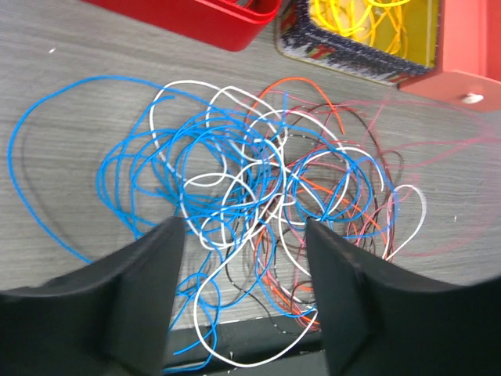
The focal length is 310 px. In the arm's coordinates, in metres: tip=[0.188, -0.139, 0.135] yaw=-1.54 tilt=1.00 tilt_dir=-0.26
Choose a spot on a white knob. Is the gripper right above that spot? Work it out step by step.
White knob: at (472, 98)
Where the gripper would land: (187, 219)
Offset right in the picture ≈ 0.340 m
Offset up in the picture ≈ 0.145 m
Picture right, in the arm's axes = (cos(yaw), sin(yaw)) = (cos(-1.54), sin(-1.54)) = (0.031, -1.000)
Picture up, in the arm's axes = (-sin(yaw), cos(yaw)) = (1.000, 0.031)
Move = offset right * picture right + offset up * picture up = 0.340 * (0.031, -1.000) + 0.145 * (1.000, 0.031) = (0.156, -0.336) m
New position = tip + move = (0.188, -0.139) + (0.156, -0.336) = (0.344, -0.475) m
Distance to move = sqrt(0.156^2 + (-0.336)^2) = 0.370 m
Lined up (within 0.02 m)? 0.370 >= 0.02, so no
